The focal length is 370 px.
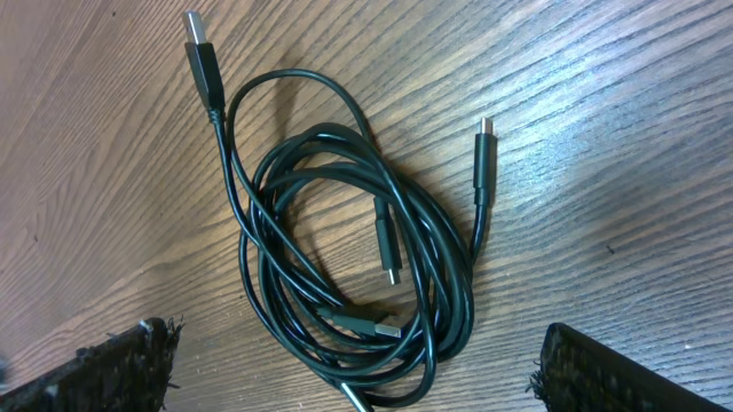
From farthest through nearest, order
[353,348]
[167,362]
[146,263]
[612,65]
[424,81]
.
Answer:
[146,263] → [353,348] → [424,81] → [612,65] → [167,362]

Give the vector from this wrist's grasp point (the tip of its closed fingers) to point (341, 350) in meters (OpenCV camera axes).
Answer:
(-0.012, 0.047, 0.112)

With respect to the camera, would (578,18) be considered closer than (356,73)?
Yes

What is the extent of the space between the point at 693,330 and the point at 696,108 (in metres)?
0.078

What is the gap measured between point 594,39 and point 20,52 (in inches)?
20.73

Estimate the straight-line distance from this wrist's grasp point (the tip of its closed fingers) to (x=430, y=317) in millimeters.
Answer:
74

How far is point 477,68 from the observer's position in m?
0.160

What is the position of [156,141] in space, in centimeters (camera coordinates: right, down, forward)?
(-15.7, -4.8, 28.1)

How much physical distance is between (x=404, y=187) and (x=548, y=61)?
7.6 centimetres

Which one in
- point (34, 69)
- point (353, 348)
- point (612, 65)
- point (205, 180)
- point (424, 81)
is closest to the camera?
point (612, 65)

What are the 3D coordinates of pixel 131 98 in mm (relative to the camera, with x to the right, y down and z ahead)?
(-185, -84, 294)

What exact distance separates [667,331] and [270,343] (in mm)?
202

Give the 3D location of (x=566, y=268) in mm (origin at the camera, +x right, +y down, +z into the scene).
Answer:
(82, 26, 149)

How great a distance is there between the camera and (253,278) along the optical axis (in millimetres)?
238

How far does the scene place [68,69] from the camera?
0.342m

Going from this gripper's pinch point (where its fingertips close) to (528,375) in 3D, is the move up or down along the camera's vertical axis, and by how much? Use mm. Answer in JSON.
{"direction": "down", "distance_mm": 39}

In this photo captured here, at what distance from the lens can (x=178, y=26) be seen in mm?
258

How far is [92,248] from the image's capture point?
345mm

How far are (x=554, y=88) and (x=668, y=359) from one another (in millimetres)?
109

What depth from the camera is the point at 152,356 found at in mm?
86

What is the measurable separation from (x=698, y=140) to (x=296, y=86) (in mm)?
180

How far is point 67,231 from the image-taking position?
0.369 metres

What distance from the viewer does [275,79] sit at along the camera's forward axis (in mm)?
217

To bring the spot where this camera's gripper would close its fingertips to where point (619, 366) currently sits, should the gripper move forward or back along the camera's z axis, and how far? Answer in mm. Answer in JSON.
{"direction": "back", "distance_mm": 26}

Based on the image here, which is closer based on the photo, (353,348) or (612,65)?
(612,65)

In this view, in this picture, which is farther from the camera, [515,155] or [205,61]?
[205,61]

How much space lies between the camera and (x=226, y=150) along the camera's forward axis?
0.190 metres
